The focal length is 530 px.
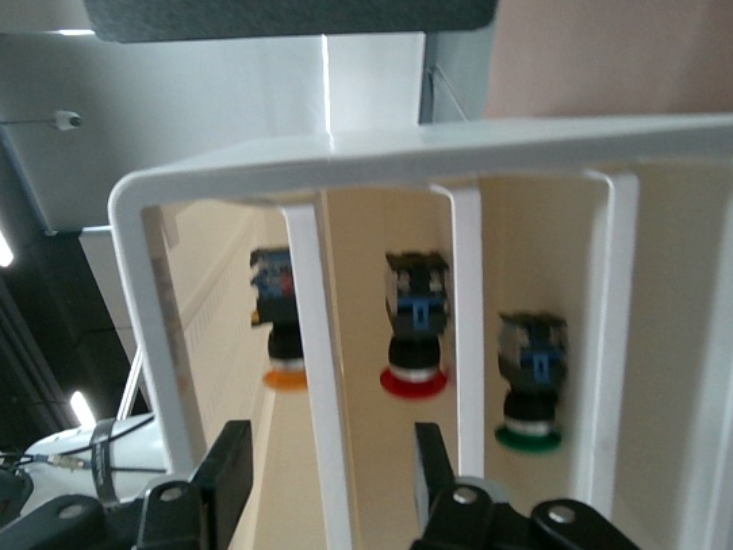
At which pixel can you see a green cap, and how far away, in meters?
[528, 377], 0.298 meters

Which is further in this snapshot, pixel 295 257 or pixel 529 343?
pixel 529 343

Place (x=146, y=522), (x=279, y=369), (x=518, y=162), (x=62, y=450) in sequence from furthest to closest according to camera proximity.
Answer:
(x=62, y=450), (x=279, y=369), (x=518, y=162), (x=146, y=522)

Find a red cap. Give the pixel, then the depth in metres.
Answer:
(414, 389), 0.298 metres

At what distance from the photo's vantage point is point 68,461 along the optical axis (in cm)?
63.4

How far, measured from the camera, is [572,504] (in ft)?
0.357

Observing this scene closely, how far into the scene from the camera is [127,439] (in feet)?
2.110

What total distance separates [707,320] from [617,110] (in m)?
0.184

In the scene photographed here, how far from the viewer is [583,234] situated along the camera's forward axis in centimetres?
25.2

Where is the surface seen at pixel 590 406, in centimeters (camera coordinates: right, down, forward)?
(11.1, 6.5, 26.1)

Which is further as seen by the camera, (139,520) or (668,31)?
(668,31)

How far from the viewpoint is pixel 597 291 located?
24.5 centimetres

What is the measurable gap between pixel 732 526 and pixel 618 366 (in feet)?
0.391

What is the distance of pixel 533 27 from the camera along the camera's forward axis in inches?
20.13

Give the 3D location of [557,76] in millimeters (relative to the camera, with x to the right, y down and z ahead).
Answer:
(173, -179, 469)

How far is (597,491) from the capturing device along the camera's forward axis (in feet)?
0.873

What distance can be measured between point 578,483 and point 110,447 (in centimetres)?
56.4

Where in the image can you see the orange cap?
(280, 318)

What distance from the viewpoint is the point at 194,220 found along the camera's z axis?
0.245m

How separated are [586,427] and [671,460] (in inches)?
2.84
